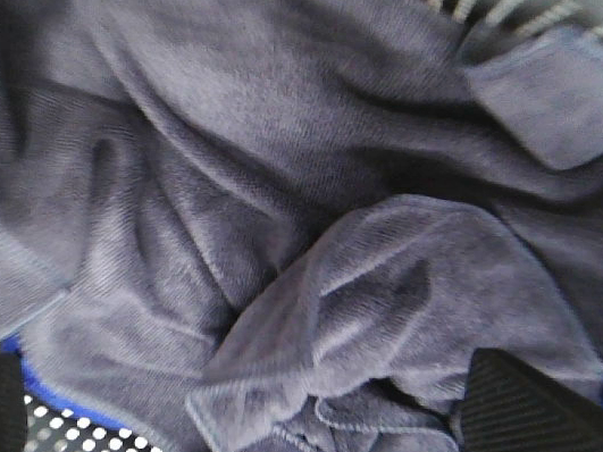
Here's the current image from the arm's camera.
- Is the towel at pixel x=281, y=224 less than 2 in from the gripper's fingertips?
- no
